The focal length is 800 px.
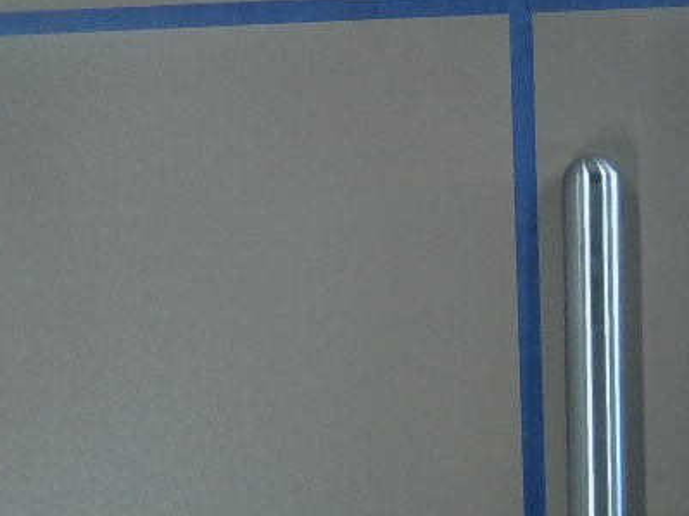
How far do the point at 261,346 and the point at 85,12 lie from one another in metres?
0.16

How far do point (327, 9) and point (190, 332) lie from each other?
15.3cm

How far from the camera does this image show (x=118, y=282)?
36.2cm

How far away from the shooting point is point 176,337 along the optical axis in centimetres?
36.1

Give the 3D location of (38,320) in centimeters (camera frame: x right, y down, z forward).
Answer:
(-13.5, 2.8, 36.5)

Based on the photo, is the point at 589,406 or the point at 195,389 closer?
the point at 589,406

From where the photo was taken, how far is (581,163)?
0.33 m

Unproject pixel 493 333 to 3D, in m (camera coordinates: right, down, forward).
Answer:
(0.065, 0.033, 0.349)

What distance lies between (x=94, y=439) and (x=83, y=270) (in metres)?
0.08

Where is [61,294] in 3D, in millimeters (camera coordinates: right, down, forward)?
(-125, 16, 364)

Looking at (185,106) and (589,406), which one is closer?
(589,406)

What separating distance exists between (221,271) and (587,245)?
0.16 meters

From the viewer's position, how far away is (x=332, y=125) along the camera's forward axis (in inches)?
13.82

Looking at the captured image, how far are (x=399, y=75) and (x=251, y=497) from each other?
198 mm

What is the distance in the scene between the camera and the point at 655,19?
1.108ft

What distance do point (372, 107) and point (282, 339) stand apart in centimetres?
10.9

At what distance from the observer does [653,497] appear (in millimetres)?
347

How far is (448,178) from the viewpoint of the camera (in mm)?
348

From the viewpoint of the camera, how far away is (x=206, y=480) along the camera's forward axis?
362 millimetres

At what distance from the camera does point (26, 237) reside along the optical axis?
0.36 metres

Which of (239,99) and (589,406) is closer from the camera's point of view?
(589,406)
